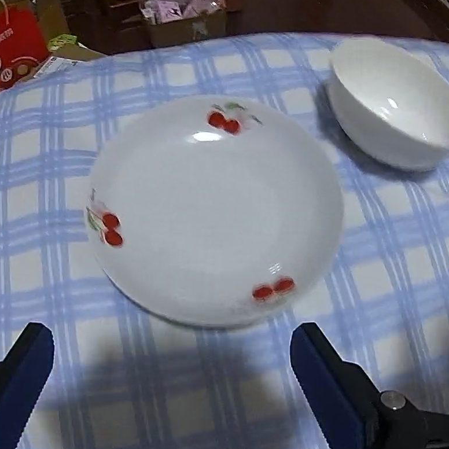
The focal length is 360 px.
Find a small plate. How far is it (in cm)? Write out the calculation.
Position in the image: (214, 212)
Edge pixels: (85, 211), (342, 211)
Apparent size = 342 − 85 = 257 px
Real size ≈ 18.4 cm
Depth = focal length × real size / apparent size = 360 × 18.4 / 257 = 25.8 cm
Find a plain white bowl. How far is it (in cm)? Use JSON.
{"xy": [401, 112], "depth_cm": 27.9}
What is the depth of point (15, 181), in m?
0.28
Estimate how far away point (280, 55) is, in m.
0.32
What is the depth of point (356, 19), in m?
1.09
